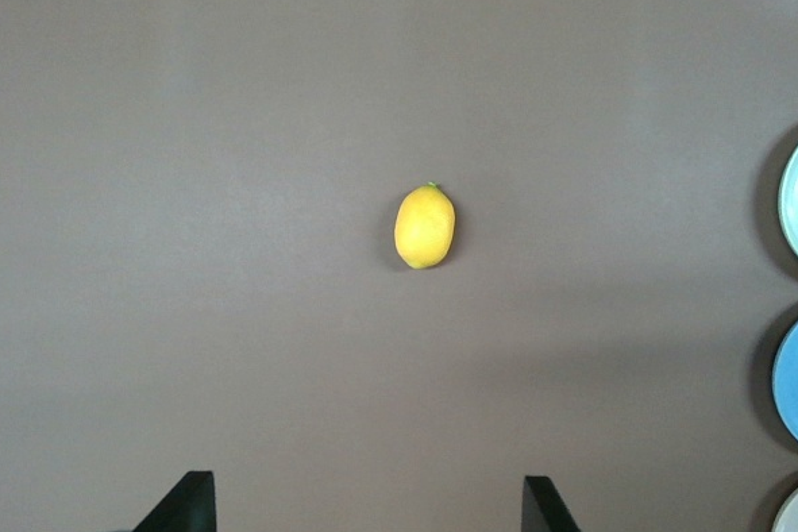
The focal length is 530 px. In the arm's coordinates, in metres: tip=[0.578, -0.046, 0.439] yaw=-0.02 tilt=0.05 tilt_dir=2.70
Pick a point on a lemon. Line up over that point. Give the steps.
Lemon: at (427, 214)
Spot straight below the gripper: (410, 331)
Error right in the image ≈ 0.021 m
Error up in the image ≈ 0.128 m
Image right, in the arm's axes = (cos(yaw), sin(yaw)) = (cos(-0.02), sin(-0.02)) = (1.000, -0.020)
Image up, in the arm's axes = (-sin(yaw), cos(yaw)) = (0.020, 1.000)
Move = error right × image right + error up × image up = 0.021 × (1.000, -0.020) + 0.128 × (0.020, 1.000) = (0.024, 0.128) m
New position = tip + move = (0.578, -0.046) + (0.024, 0.128) = (0.602, 0.082) m
Length of the move = √(0.024² + 0.128²) = 0.130 m
Already lined up (within 0.02 m)? 0.130 ≥ 0.02, so no
